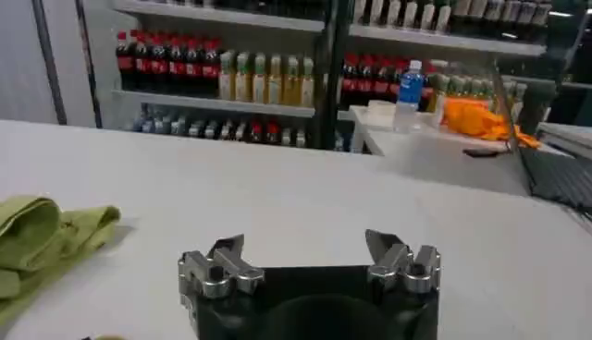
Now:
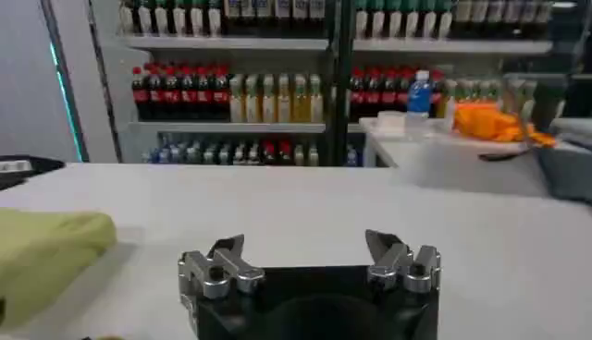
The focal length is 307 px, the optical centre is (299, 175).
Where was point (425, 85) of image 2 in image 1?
[418, 76]
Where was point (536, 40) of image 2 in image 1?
[531, 42]
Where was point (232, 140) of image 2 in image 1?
[219, 118]
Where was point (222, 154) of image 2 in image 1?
[208, 131]
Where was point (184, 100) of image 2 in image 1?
[171, 71]
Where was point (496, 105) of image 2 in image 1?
[485, 103]
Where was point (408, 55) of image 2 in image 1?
[404, 46]
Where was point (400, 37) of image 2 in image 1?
[398, 26]
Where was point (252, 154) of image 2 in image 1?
[239, 134]
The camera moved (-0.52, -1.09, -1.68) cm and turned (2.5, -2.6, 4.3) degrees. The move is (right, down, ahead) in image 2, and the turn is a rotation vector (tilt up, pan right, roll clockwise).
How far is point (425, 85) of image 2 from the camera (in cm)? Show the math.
Match in image 1: (418, 76)
Lens distortion: small
With the camera's turn undone = (418, 76) rotated by (-2.5, 2.6, -4.3) degrees = (425, 80)
Disparity in y = 80 - 85 = -5 px, too small to triangulate
Estimated depth ≈ 88.7 cm
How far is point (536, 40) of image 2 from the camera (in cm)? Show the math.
Match in image 1: (531, 42)
Lens distortion: small
With the camera's turn undone = (531, 42) rotated by (-2.5, 2.6, -4.3) degrees = (538, 36)
Disparity in y = 36 - 40 = -4 px, too small to triangulate
Estimated depth ≈ 135.8 cm
